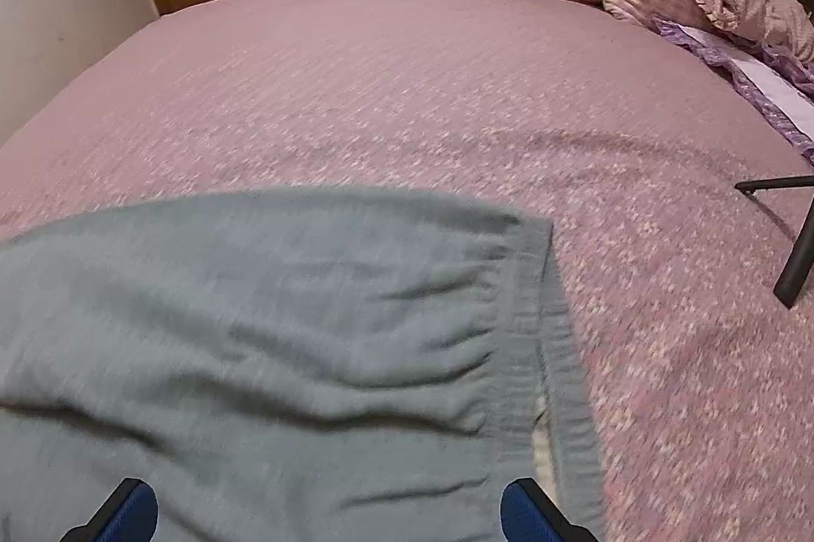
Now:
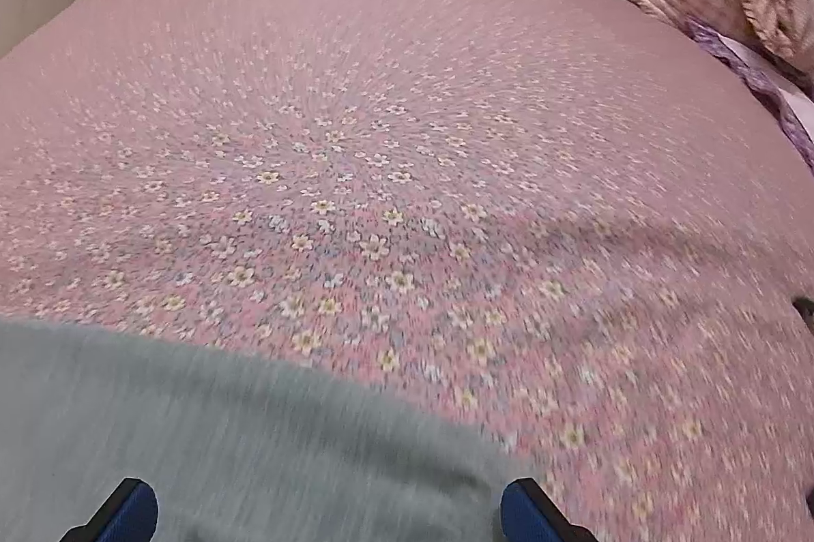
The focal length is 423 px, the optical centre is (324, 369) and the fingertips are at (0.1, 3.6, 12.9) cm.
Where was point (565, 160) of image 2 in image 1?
[543, 110]
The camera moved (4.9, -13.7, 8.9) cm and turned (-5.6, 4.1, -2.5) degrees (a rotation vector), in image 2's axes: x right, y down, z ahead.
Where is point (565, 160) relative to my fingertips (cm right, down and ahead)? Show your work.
In image 1: (543, 110)
Lens distortion: too large to triangulate
Depth by eye ≈ 19.7 cm
Right of the camera ≈ 14.2 cm
Down from the camera ≈ -12.3 cm
Offset = (right, down, depth) - fingertips = (14.2, -12.3, 19.7) - (0.1, 3.6, 12.9) = (14.1, -15.9, 6.8) cm
Between the fingers? no
